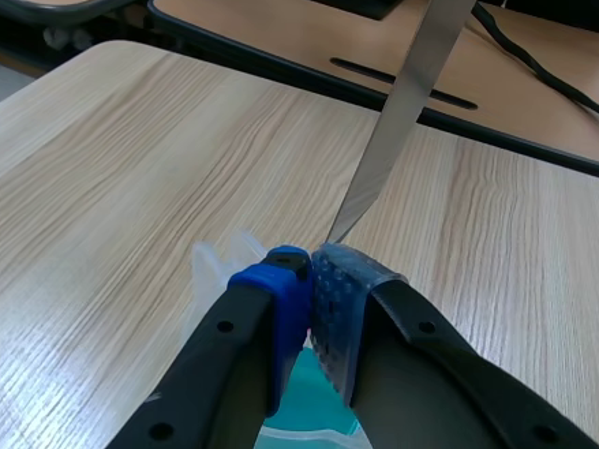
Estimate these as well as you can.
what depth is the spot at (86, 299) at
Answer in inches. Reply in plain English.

12.9 inches.

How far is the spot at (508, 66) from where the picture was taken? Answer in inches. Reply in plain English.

Estimated at 28.5 inches.

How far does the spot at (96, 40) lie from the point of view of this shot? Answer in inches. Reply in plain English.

It's 35.5 inches away.

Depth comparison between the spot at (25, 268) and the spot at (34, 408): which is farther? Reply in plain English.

the spot at (25, 268)

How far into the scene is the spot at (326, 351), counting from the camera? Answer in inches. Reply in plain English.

Looks like 4.5 inches.

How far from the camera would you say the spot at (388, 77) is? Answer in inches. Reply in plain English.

Somewhere near 25.3 inches.

